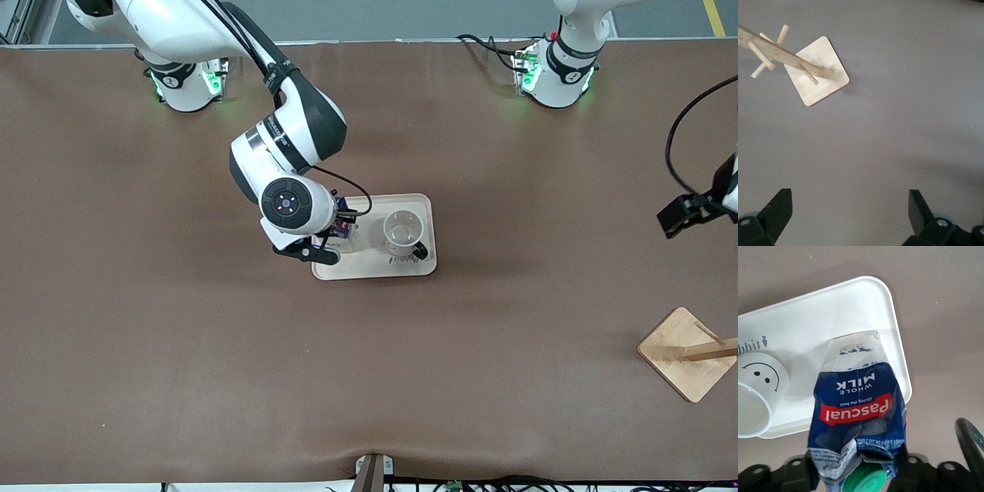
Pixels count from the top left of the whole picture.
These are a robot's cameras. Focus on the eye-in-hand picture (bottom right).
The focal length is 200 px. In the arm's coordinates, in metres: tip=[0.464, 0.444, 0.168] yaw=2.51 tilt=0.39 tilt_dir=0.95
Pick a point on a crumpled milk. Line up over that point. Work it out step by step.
Crumpled milk: at (856, 405)
Going straight down, the gripper lands at: (863, 356)
Error right in the picture ≈ -0.001 m
Error up in the picture ≈ 0.037 m (measured parallel to the ground, though from here the point appears below the landing spot)
Picture right, in the arm's axes = (cos(yaw), sin(yaw)) = (cos(2.51), sin(2.51)) = (-0.807, 0.590)
Picture up, in the arm's axes = (-sin(yaw), cos(yaw)) = (-0.590, -0.807)
Move = error right × picture right + error up × picture up = -0.001 × (-0.807, 0.590) + 0.037 × (-0.590, -0.807) = (-0.021, -0.030) m
New position = tip + move = (0.464, 0.444) + (-0.021, -0.030) = (0.443, 0.414) m
Distance to move = √((-0.021)² + (-0.030)²) = 0.037 m
Lined up already (within 0.02 m)? 0.037 ≥ 0.02, so no
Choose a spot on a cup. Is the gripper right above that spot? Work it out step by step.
Cup: at (743, 400)
Going straight down, the gripper lands at: (863, 356)
Error right in the picture ≈ -0.173 m
Error up in the picture ≈ -0.042 m
Picture right, in the arm's axes = (cos(yaw), sin(yaw)) = (cos(2.51), sin(2.51)) = (-0.807, 0.590)
Picture up, in the arm's axes = (-sin(yaw), cos(yaw)) = (-0.590, -0.807)
Move = error right × picture right + error up × picture up = -0.173 × (-0.807, 0.590) + (-0.042) × (-0.590, -0.807) = (0.164, -0.068) m
New position = tip + move = (0.464, 0.444) + (0.164, -0.068) = (0.628, 0.376) m
Distance to move = √(0.164² + (-0.068)²) = 0.178 m
Lined up (within 0.02 m)? 0.178 ≥ 0.02, so no
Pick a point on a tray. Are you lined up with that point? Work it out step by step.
Tray: at (836, 313)
Going straight down, the gripper lands at: (863, 356)
Error right in the picture ≈ -0.035 m
Error up in the picture ≈ 0.068 m
Picture right, in the arm's axes = (cos(yaw), sin(yaw)) = (cos(2.51), sin(2.51)) = (-0.807, 0.590)
Picture up, in the arm's axes = (-sin(yaw), cos(yaw)) = (-0.590, -0.807)
Move = error right × picture right + error up × picture up = -0.035 × (-0.807, 0.590) + 0.068 × (-0.590, -0.807) = (-0.012, -0.076) m
New position = tip + move = (0.464, 0.444) + (-0.012, -0.076) = (0.452, 0.368) m
Distance to move = √((-0.012)² + (-0.076)²) = 0.077 m
Lined up (within 0.02 m)? 0.077 ≥ 0.02, so no
